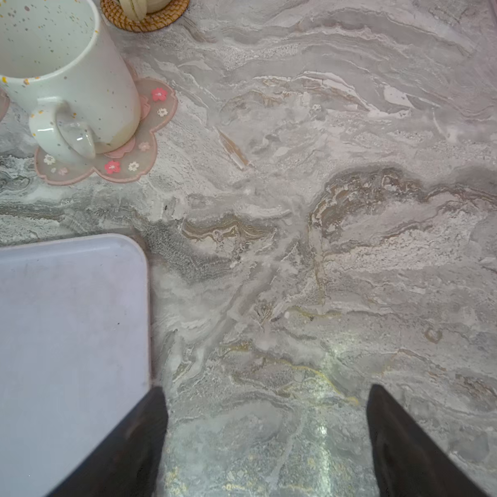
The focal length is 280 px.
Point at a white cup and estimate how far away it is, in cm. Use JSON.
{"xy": [42, 47], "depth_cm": 24.3}
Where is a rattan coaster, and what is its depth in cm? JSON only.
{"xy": [158, 19], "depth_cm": 32.9}
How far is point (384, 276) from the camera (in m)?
0.252
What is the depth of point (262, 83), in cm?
31.2
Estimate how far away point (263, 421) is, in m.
0.219
